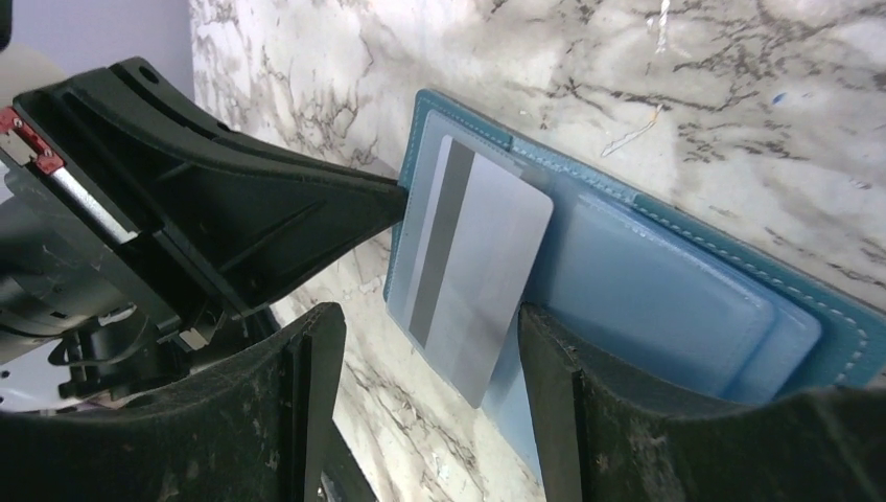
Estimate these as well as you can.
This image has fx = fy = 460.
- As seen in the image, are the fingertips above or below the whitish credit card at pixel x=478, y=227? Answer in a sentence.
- In the image, the fingertips are below the whitish credit card at pixel x=478, y=227.
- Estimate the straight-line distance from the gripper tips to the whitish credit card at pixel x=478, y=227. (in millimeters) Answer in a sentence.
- The whitish credit card is 34 millimeters away.
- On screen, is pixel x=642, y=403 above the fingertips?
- No.
